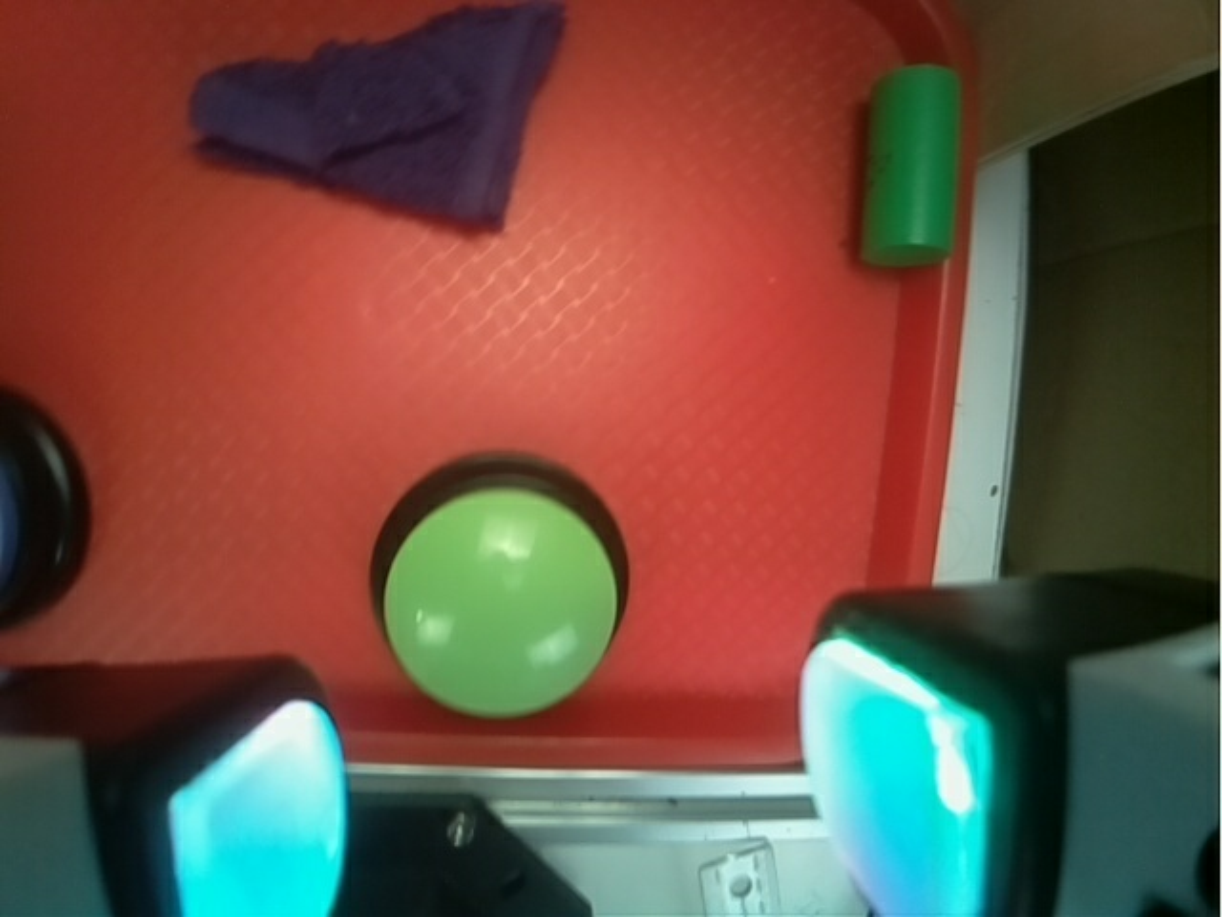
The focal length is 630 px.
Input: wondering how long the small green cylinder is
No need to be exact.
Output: That's around 0.07 m.
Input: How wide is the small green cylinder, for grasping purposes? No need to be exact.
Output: Looks like 0.03 m.
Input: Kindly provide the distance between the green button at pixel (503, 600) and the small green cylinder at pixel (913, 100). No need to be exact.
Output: Around 0.22 m, point to point.
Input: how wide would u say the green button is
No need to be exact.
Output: Around 0.07 m across.
